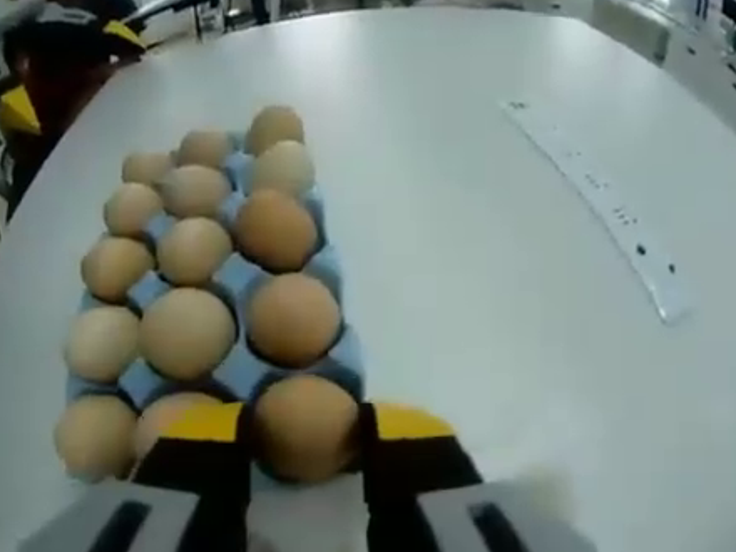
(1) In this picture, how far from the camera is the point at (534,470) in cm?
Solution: About 13.6 centimetres.
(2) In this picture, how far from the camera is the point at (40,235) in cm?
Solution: About 23.2 centimetres.
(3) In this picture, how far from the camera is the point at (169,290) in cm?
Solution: About 15.0 centimetres.
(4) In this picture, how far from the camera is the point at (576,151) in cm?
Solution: About 27.3 centimetres.
